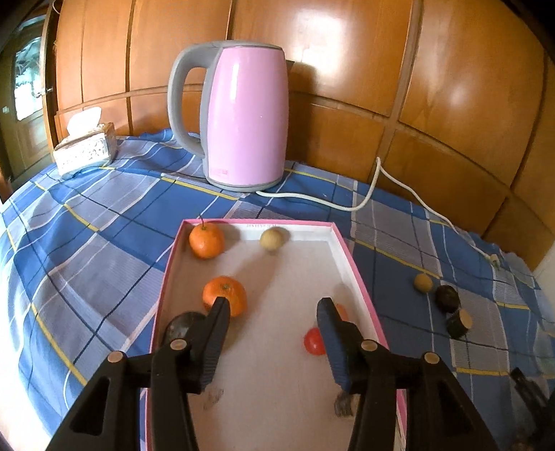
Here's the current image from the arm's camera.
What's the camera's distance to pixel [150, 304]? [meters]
0.19 meters.

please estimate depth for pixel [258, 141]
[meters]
0.32 meters, roughly.

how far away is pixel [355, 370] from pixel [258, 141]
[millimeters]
Estimated: 316 millimeters.

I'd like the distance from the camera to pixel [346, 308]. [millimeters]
211 millimeters.

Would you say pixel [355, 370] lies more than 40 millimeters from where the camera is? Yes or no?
Yes

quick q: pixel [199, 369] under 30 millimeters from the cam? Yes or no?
No

